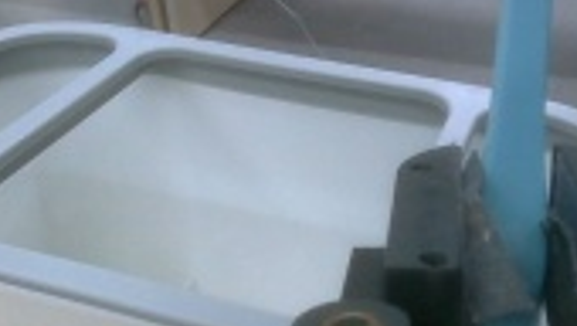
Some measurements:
* **depth at the spot at pixel [113, 229]:** 19.2cm
* **Euclidean the spot at pixel [154, 144]–the spot at pixel [113, 229]:** 2.3cm
* **closer to camera (the spot at pixel [154, 144] vs the spot at pixel [429, 5]):** the spot at pixel [154, 144]
* **camera proximity the spot at pixel [551, 130] vs the spot at pixel [83, 202]:** the spot at pixel [551, 130]
* **distance from camera to the spot at pixel [415, 290]:** 7.4cm
